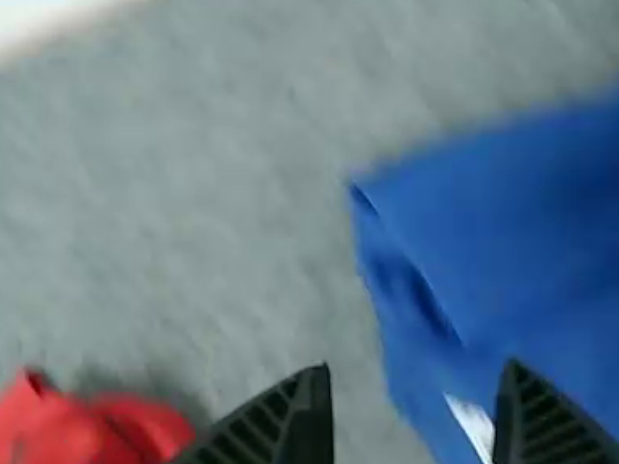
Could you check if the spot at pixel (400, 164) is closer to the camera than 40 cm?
Yes
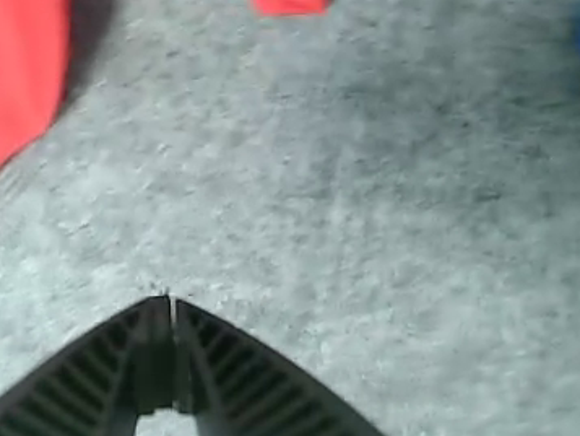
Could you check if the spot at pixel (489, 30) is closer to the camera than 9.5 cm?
No
